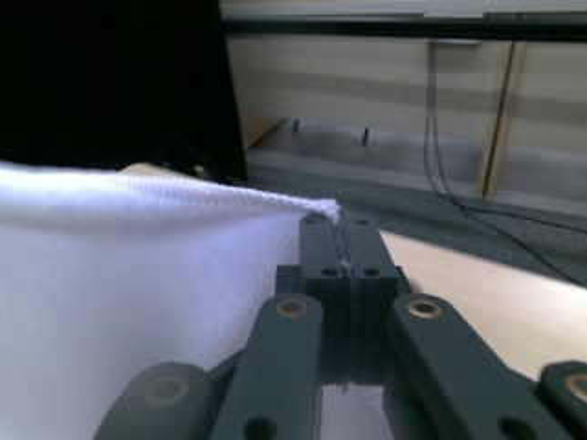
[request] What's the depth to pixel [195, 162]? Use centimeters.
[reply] 148.9 cm.
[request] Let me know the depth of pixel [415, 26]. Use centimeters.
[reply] 88.0 cm.
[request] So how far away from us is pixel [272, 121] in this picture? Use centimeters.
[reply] 222.8 cm.
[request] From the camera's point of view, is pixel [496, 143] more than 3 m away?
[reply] No.
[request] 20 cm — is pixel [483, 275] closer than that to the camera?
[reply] No.
